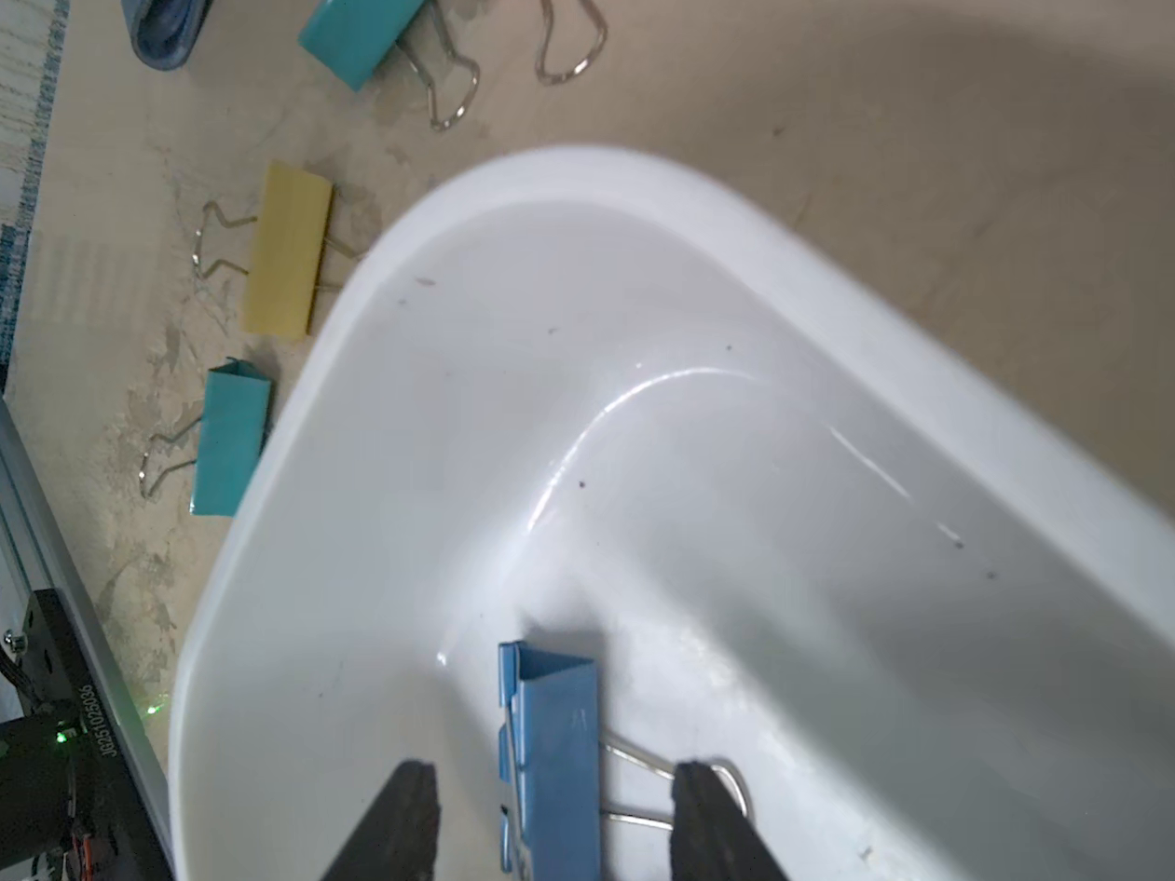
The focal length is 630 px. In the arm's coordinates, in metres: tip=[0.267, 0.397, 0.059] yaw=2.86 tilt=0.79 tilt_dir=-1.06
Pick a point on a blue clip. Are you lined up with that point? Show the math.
Blue clip: at (547, 738)
Spot straight below the gripper: (682, 717)
Offset right in the image ≈ -0.024 m
Offset up in the image ≈ -0.005 m
Image right, in the arm's axes = (cos(yaw), sin(yaw)) = (cos(2.86), sin(2.86)) = (-0.961, 0.278)
Image up, in the arm's axes = (-sin(yaw), cos(yaw)) = (-0.278, -0.961)
Move = offset right × image right + offset up × image up = -0.024 × (-0.961, 0.278) + (-0.005) × (-0.278, -0.961) = (0.024, -0.002) m
Goal = tip + move = (0.267, 0.397) + (0.024, -0.002) = (0.291, 0.395) m
Distance to move = √(0.024² + (-0.002)²) = 0.024 m
Lined up (within 0.02 m)? 0.024 ≥ 0.02, so no
